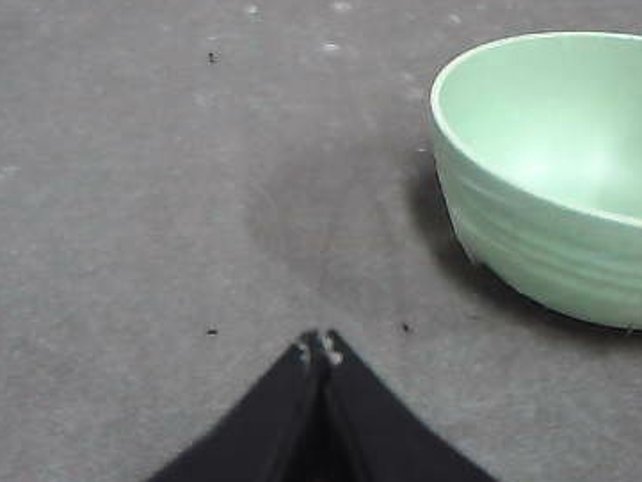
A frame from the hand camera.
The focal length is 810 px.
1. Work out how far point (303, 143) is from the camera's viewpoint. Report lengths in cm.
Depth: 42.2 centimetres.
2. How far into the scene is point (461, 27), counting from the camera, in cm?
Depth: 55.1 centimetres.
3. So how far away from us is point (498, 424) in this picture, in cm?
Depth: 27.6 centimetres.
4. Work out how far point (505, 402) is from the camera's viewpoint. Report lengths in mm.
283 millimetres or so.
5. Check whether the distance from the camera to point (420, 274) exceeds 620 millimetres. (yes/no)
no
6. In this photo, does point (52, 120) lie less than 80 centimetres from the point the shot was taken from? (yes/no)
yes
